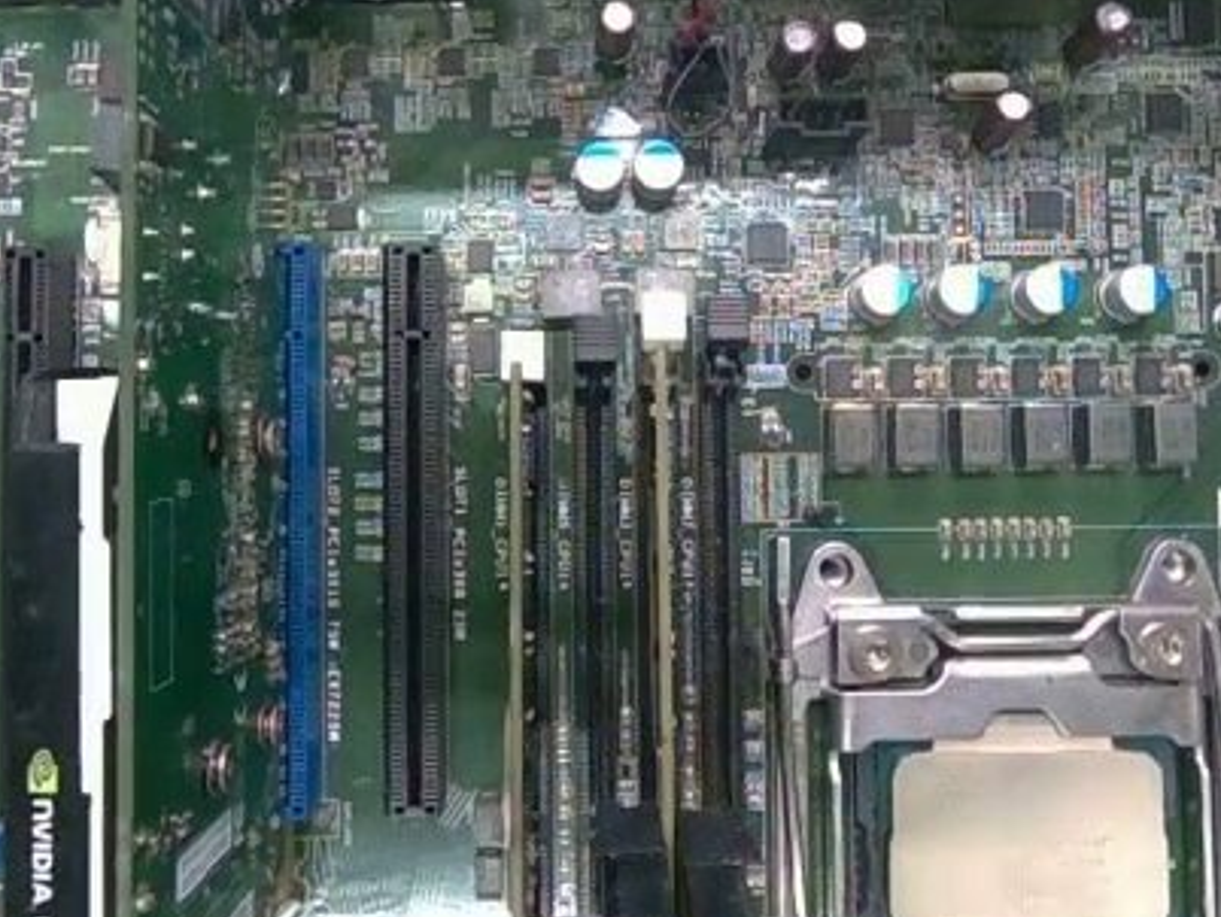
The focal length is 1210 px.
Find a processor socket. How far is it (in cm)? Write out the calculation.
Position in the image: (1028, 784)
Endpoints: (890, 849), (1166, 856)
Span in the image = sqrt((1166 - 890)^2 + (856 - 849)^2) = 276 px
Physical span: about 4.3 cm
Distance from the camera = focal length * physical span / span in the image = 1210 * 4.3 / 276 = 18.9 cm
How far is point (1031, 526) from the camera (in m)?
0.20
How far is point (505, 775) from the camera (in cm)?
18.8
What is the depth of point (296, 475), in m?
0.19
